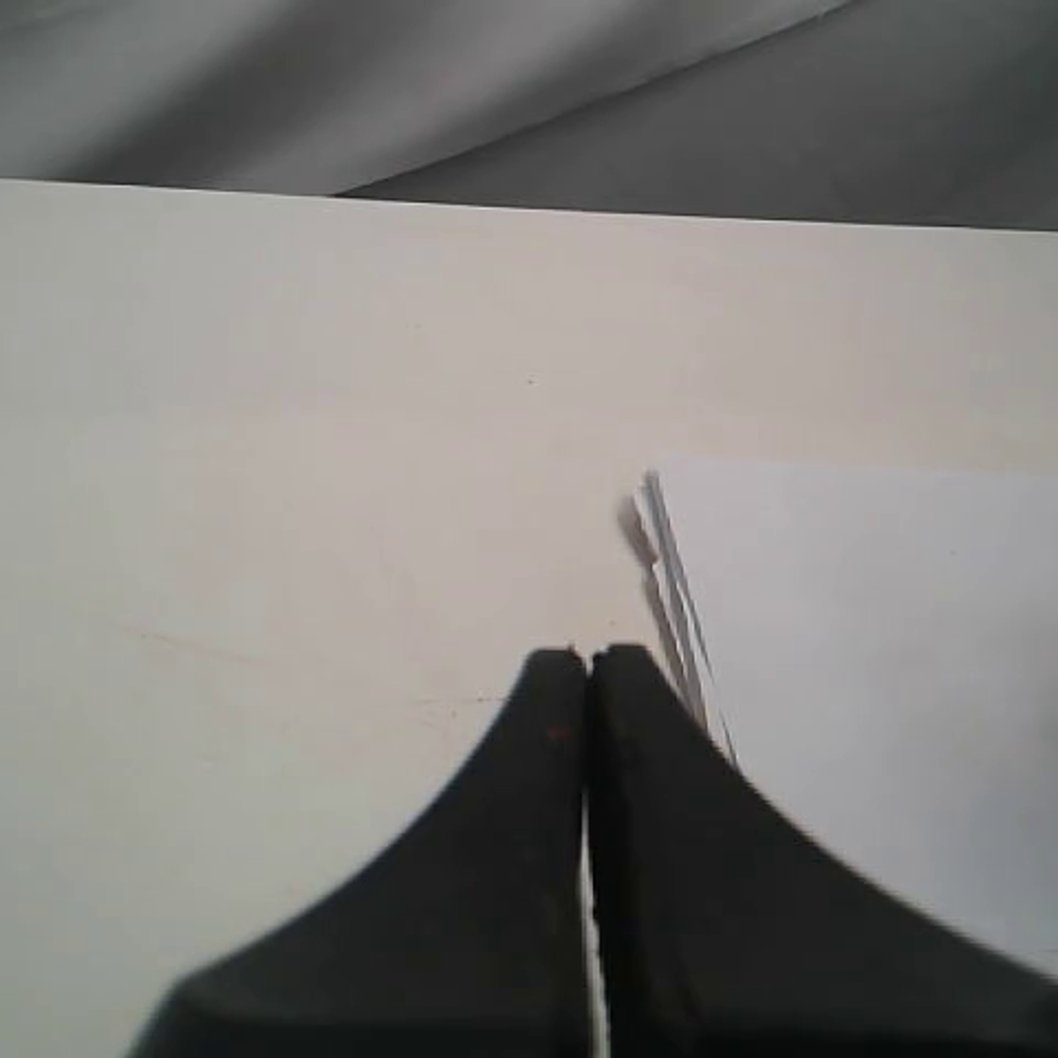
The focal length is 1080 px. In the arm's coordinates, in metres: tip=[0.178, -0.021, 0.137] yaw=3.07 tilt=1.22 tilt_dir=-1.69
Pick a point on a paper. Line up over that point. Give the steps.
Paper: pixel (979, 706)
Where the gripper would land: below the image
Error right in the image ≈ 0.154 m
Error up in the image ≈ 0.154 m
Image right, in the arm's axes = (cos(yaw), sin(yaw)) = (cos(3.07), sin(3.07)) = (-0.997, 0.072)
Image up, in the arm's axes = (-sin(yaw), cos(yaw)) = (-0.072, -0.997)
Move = error right × image right + error up × image up = 0.154 × (-0.997, 0.072) + 0.154 × (-0.072, -0.997) = (-0.165, -0.142) m
Goal = tip + move = (0.178, -0.021) + (-0.165, -0.142) = (0.013, -0.163) m
Distance to move = √((-0.165)² + (-0.142)²) = 0.218 m
Lined up already (within 0.02 m)? 0.218 ≥ 0.02, so no
